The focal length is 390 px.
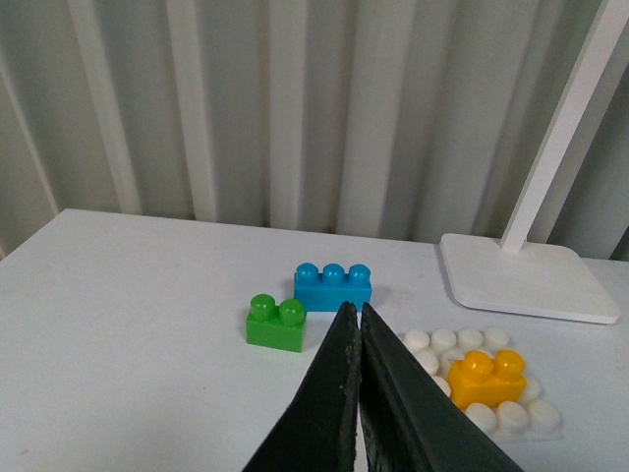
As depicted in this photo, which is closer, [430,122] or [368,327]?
[368,327]

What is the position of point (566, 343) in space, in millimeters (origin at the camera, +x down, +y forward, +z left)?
(129, 491, -319)

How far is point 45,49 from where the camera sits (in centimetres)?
59.6

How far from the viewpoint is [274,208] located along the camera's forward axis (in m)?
0.700

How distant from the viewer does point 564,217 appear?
68.0 centimetres

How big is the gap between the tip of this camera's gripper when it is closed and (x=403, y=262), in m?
0.543

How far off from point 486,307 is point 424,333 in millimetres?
130

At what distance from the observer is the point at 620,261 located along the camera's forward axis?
671 millimetres

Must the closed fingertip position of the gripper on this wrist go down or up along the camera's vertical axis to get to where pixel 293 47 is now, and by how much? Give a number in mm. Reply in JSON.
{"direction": "up", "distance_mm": 289}

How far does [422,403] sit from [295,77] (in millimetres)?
566

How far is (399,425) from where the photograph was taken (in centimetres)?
6.3

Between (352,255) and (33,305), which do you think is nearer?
(33,305)

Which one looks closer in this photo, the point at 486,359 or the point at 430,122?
the point at 486,359

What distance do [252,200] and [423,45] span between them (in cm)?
37.2

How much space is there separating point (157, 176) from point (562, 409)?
0.682 metres

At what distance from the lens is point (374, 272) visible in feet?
1.948

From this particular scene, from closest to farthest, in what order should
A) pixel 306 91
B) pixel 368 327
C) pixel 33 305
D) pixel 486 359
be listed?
1. pixel 368 327
2. pixel 486 359
3. pixel 33 305
4. pixel 306 91

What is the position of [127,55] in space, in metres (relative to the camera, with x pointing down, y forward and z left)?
(-0.281, 0.586, 0.281)

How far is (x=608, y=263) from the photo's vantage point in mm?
659

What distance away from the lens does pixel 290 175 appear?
65.0cm

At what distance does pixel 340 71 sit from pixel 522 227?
36.2 centimetres

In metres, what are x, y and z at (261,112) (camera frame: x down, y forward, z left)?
(-0.206, 0.625, 0.083)

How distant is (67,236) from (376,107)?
1.719 feet

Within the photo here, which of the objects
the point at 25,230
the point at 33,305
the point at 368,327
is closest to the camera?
the point at 368,327

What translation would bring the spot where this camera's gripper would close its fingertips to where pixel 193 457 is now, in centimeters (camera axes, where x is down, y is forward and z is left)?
(17.1, 24.0, 11.6)

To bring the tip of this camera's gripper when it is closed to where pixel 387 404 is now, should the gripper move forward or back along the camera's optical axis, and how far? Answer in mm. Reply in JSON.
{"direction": "back", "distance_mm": 33}

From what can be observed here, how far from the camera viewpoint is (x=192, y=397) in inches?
15.45
